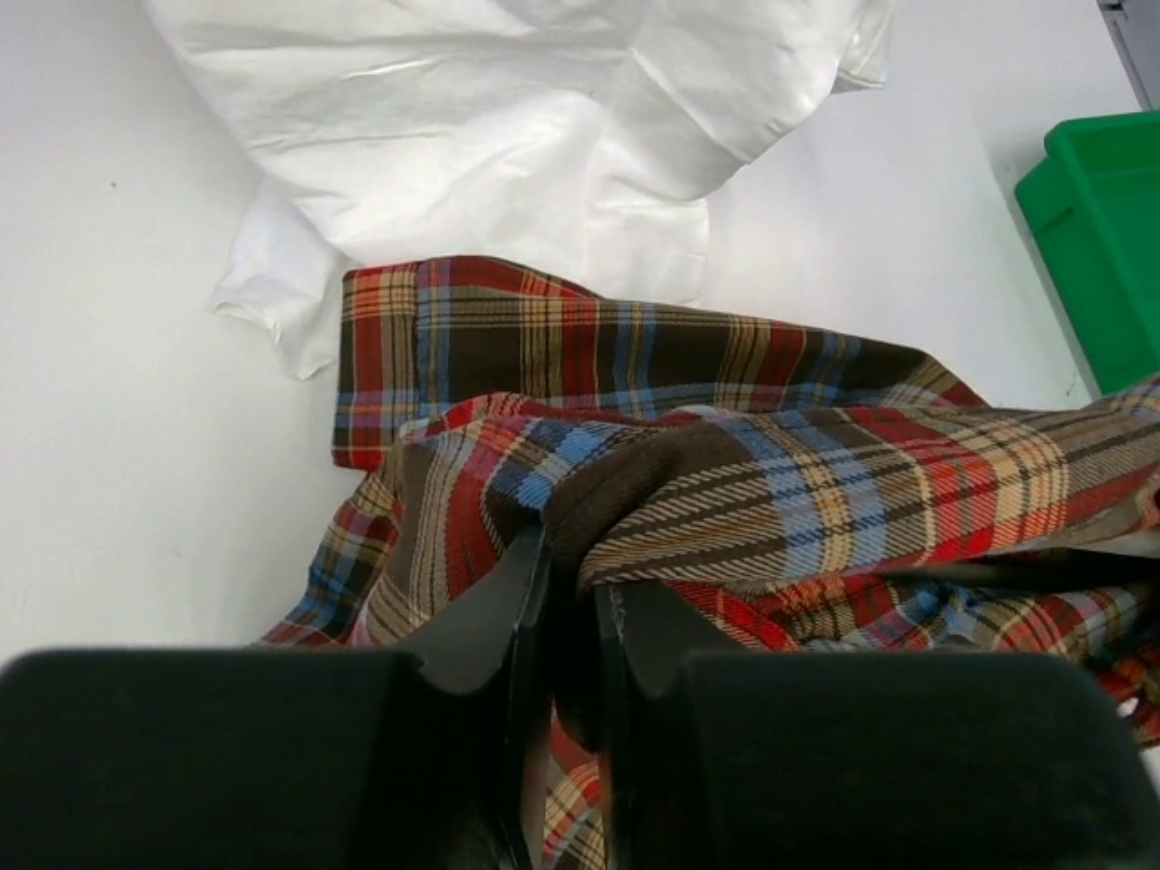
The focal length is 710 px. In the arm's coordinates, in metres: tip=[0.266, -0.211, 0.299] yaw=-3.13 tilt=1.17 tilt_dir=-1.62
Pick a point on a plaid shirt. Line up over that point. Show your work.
Plaid shirt: at (751, 463)
Spot straight below the gripper: (573, 533)
Gap right in the picture: about 0.026 m
Gap up in the picture: about 0.008 m
Picture right, in the arm's axes = (cos(yaw), sin(yaw)) = (cos(-3.13), sin(-3.13)) = (-1.000, -0.012)
Picture up, in the arm's axes = (-sin(yaw), cos(yaw)) = (0.012, -1.000)
Move = gap right * picture right + gap up * picture up = 0.026 * (-1.000, -0.012) + 0.008 * (0.012, -1.000) = (-0.026, -0.008) m
Target = tip + move = (0.266, -0.211) + (-0.026, -0.008) = (0.240, -0.219) m
Length of the move = sqrt((-0.026)^2 + (-0.008)^2) = 0.027 m
Lined up before the move (within 0.02 m)? 0.027 >= 0.02, so no
